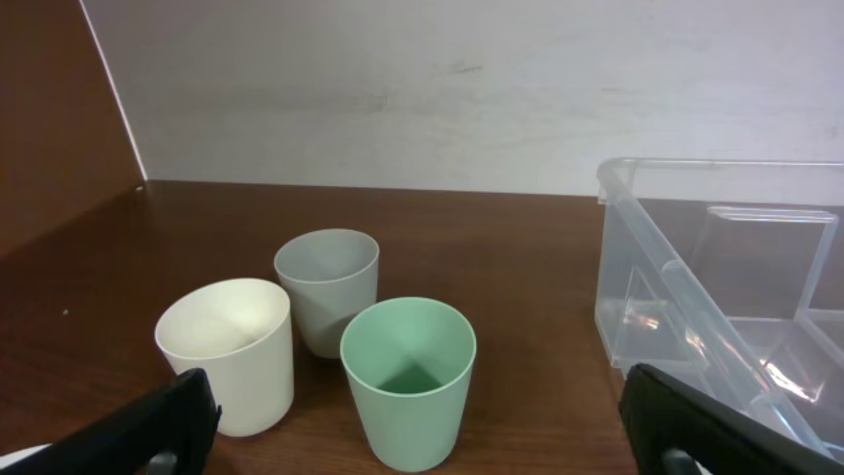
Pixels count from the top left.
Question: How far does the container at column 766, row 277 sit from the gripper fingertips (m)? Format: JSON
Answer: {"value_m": 0.381}

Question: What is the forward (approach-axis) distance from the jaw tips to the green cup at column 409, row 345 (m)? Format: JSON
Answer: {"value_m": 0.155}

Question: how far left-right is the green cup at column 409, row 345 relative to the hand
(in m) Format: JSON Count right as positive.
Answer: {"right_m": -0.009}

